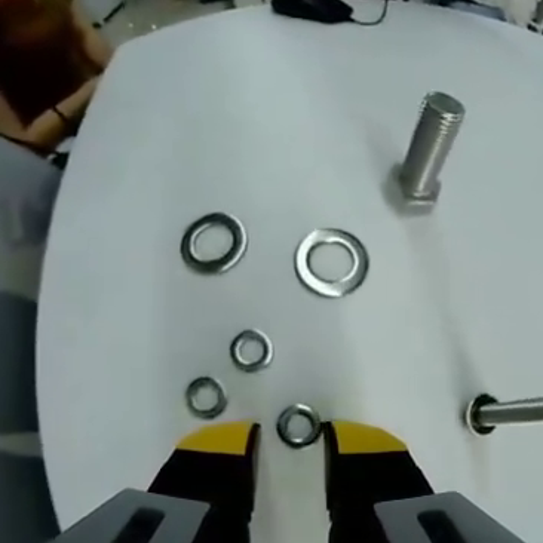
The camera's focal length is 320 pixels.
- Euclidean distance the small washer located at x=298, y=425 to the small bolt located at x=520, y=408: 4 inches
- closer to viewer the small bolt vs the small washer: the small bolt
